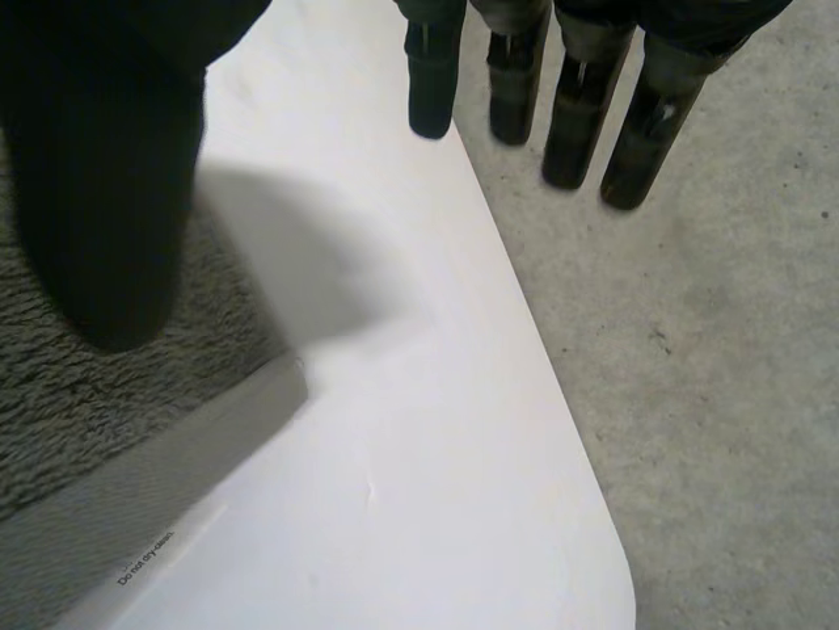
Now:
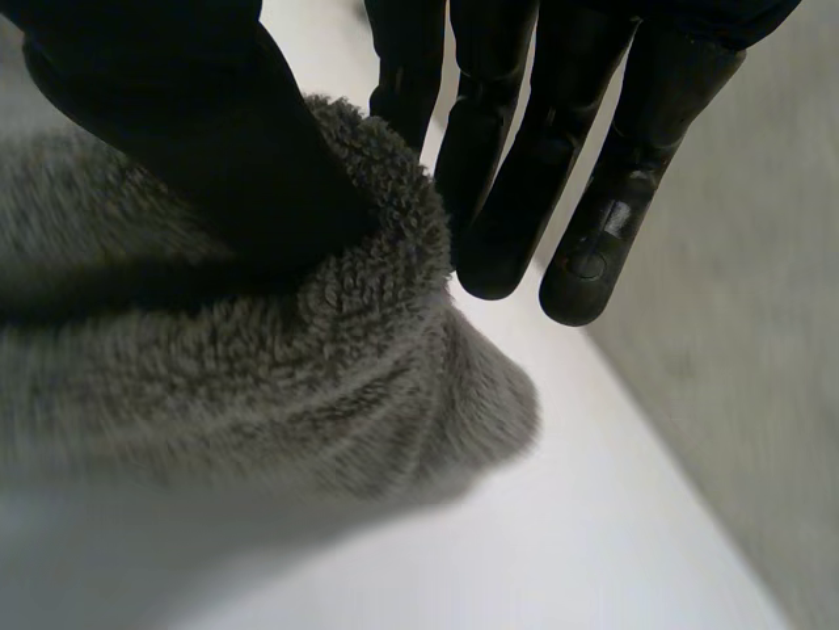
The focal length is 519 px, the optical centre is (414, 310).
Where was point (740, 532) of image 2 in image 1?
[553, 357]
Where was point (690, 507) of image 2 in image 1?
[508, 323]
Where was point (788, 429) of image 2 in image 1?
[628, 255]
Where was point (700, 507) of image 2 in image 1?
[519, 326]
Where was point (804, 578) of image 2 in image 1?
[599, 405]
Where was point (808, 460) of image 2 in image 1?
[638, 289]
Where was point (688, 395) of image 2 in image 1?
[538, 206]
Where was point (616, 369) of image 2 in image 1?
[468, 166]
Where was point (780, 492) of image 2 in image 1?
[602, 321]
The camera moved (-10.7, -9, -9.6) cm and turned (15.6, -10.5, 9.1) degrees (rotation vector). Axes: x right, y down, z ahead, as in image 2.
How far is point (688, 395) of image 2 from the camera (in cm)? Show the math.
Match in image 1: (538, 206)
Lens distortion: small
Without the rotation = (538, 206) rotated by (-15.6, 10.5, -9.1) degrees = (633, 320)
Parallax in y = 320 - 395 = -75 px
Pixels from centre = 320 - 310 = 10 px
Depth = (focal length · move down - pixels from centre · move ahead) / parallax = (519 · (-9) - 10 · (-9.6)) / (-75) = (-4671 - (-96)) / (-75) = -4575 / (-75) = 61.0 cm
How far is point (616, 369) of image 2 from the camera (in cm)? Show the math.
Match in image 1: (468, 166)
Lens distortion: small
Without the rotation = (468, 166) rotated by (-15.6, 10.5, -9.1) degrees = (551, 294)
Parallax in y = 294 - 369 = -75 px
Pixels from centre = 294 - 310 = -16 px
Depth = (focal length · move down - pixels from centre · move ahead) / parallax = (519 · (-9) - (-16) · (-9.6)) / (-75) = (-4671 - 153.6) / (-75) = -4824.6 / (-75) = 64.3 cm
